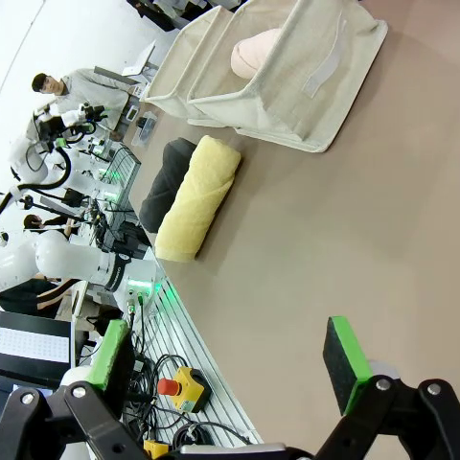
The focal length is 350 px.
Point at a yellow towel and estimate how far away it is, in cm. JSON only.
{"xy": [208, 181], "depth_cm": 55.5}
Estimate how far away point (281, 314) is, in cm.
39.7
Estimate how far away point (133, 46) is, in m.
4.24
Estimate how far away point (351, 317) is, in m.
0.32
